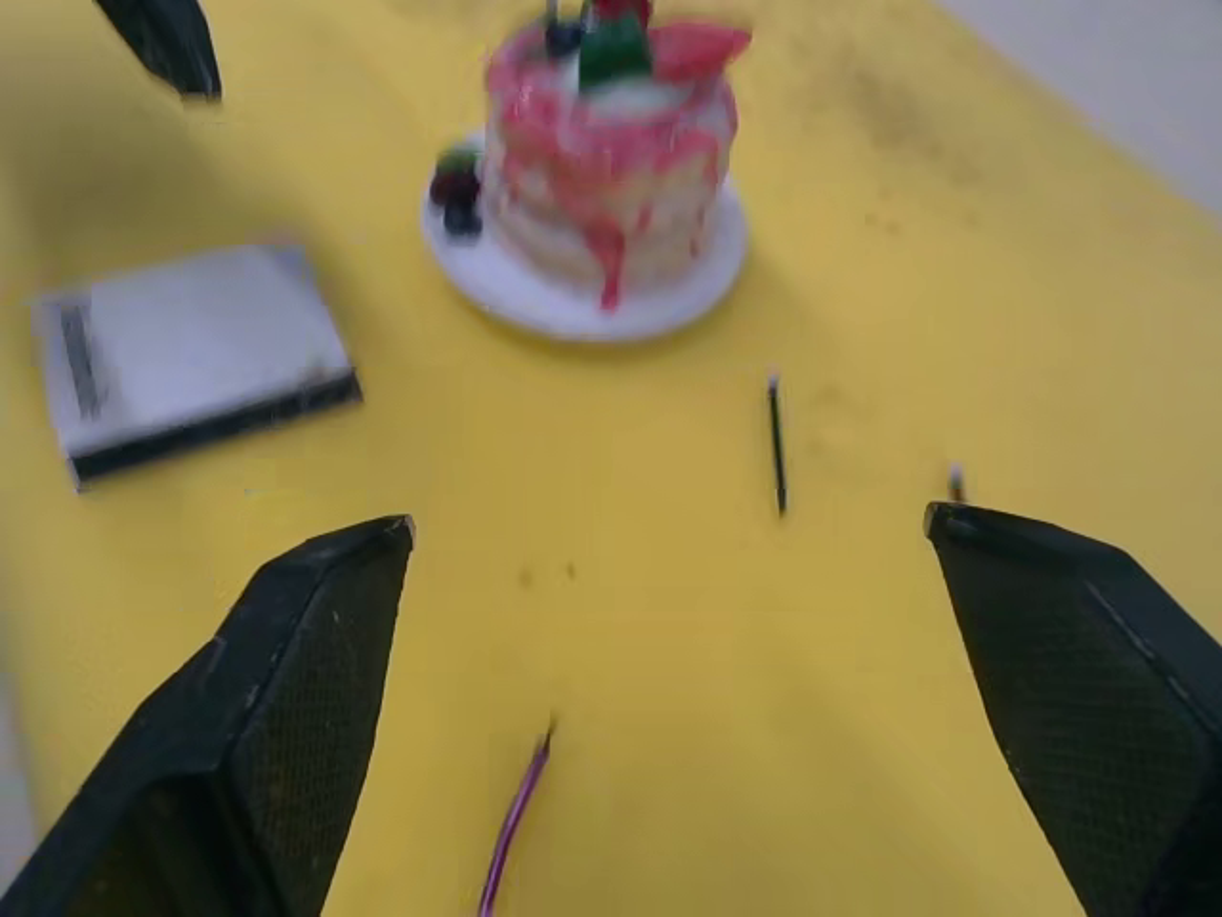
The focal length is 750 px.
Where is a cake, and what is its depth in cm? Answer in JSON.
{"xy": [613, 115], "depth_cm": 22.3}
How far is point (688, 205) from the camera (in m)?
0.25
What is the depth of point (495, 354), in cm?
26.2
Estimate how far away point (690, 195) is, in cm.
24.3
